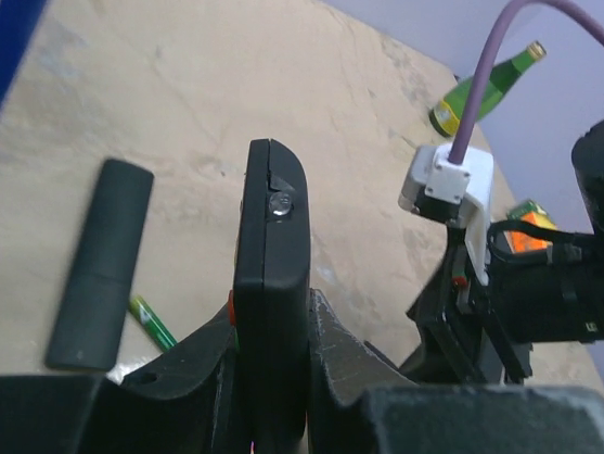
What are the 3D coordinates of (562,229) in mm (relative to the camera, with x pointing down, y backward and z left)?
(5, -759, -474)

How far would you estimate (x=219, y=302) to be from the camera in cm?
32.3

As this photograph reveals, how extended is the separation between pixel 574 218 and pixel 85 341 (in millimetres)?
795

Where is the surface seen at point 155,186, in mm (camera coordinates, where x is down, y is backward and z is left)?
(-32, -334, 116)

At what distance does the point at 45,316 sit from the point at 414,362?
0.228 metres

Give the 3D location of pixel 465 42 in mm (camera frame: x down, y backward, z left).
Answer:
(-372, -845, -331)

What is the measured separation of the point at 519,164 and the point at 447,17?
0.313 m

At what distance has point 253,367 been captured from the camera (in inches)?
3.24

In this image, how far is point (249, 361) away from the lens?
0.267ft

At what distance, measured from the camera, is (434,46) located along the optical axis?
2.732 ft

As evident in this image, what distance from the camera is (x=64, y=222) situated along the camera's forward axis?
280 mm

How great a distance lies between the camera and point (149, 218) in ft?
1.043

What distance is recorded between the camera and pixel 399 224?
516mm

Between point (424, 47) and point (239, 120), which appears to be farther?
point (424, 47)

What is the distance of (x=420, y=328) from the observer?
23.2cm

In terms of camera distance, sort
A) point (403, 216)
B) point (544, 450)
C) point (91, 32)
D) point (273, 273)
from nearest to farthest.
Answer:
point (544, 450), point (273, 273), point (91, 32), point (403, 216)

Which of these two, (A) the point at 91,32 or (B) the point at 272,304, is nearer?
(B) the point at 272,304

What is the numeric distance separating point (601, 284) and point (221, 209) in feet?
0.896

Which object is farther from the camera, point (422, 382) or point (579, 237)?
point (422, 382)

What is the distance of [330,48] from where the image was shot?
2.016 feet

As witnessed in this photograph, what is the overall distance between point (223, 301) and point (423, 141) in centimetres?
45.9

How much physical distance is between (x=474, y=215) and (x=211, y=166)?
237 millimetres

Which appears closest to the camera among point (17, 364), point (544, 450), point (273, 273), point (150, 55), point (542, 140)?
point (544, 450)
